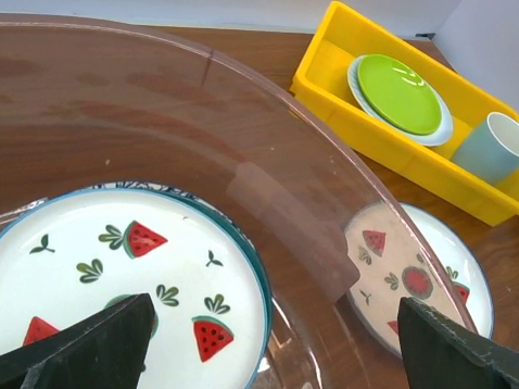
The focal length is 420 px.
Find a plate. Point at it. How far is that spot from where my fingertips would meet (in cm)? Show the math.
Where the fingertips would meet: at (273, 306), depth ≈ 14.8 cm
Plate: at (92, 248), depth ≈ 32.6 cm
Ahead = object depth - fingertip depth = 32.6 - 14.8 = 17.8 cm
Right of the fingertips ≈ -15.0 cm
Down from the fingertips ≈ -1.5 cm
Straight-line distance = sqrt(ahead^2 + right^2 + down^2) = sqrt(17.8^2 + (-15.0)^2 + (-1.5)^2) = 23.3 cm
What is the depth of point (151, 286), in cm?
33.3
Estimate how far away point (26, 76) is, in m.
0.279
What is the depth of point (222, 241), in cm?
38.1
